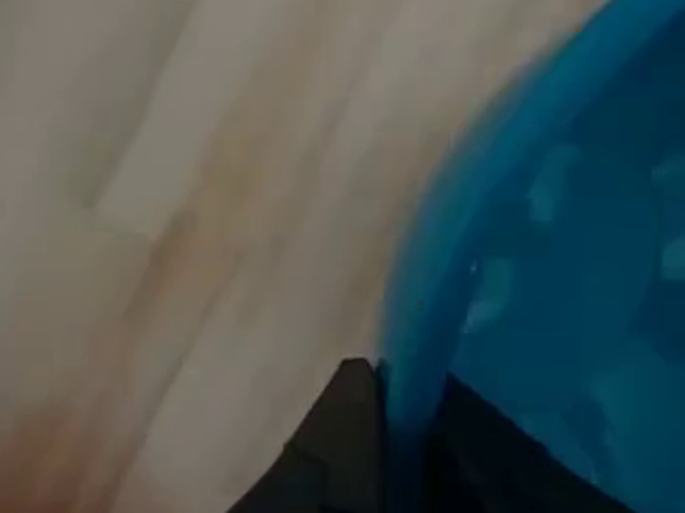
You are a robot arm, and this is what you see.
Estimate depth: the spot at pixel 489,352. Its depth is about 5.5 inches.
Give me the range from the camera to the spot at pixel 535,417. The camera is 5.8 inches from the spot at pixel 535,417.
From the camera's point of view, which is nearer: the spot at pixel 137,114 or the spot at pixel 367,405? The spot at pixel 367,405, it seems.
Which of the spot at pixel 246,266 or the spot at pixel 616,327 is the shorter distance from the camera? The spot at pixel 616,327.
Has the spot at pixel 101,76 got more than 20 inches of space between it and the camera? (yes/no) no
